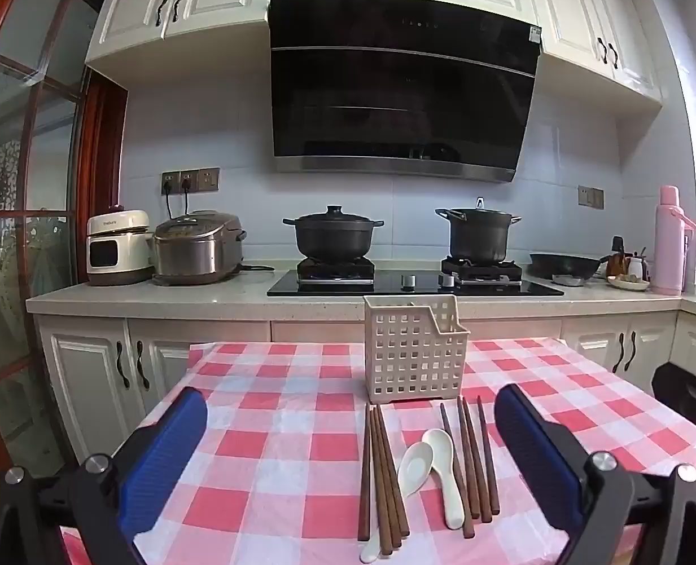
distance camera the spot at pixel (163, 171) Roughly 125.2cm from the viewpoint.
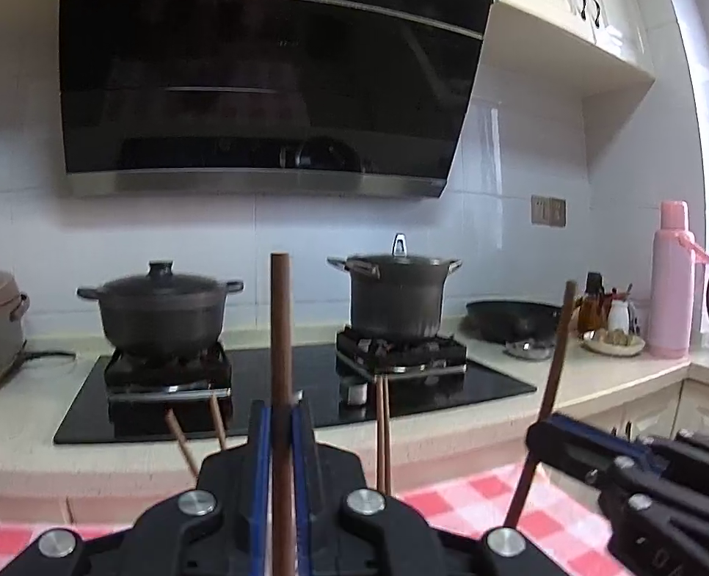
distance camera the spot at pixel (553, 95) Roughly 142.0cm from the viewpoint.
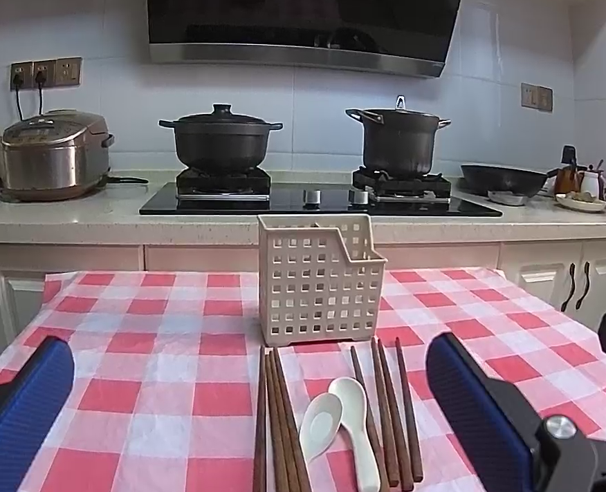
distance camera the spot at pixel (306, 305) Roughly 50.4cm from the viewpoint.
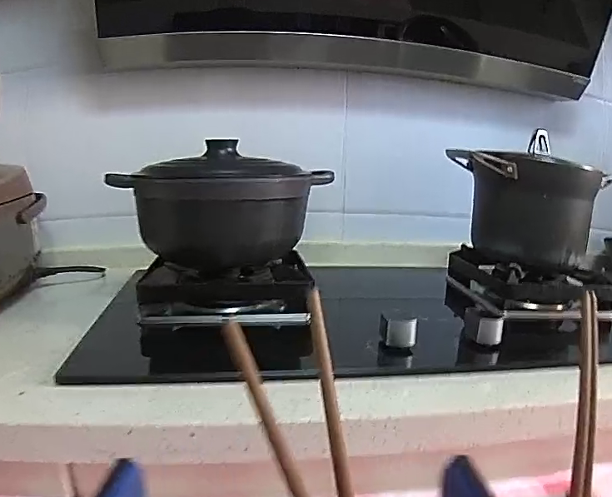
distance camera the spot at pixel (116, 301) Roughly 68.0cm from the viewpoint.
